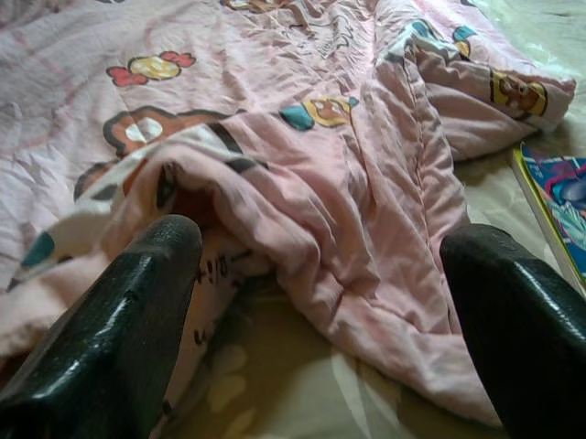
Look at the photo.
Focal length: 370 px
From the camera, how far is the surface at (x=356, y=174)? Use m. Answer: 0.316
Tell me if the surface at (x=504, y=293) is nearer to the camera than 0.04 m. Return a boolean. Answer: False
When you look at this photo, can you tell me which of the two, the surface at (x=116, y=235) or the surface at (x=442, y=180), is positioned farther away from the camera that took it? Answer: surface at (x=442, y=180)
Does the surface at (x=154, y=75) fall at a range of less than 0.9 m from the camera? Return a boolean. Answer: True
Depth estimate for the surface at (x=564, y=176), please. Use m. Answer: 0.404
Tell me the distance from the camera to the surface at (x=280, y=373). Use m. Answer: 0.249
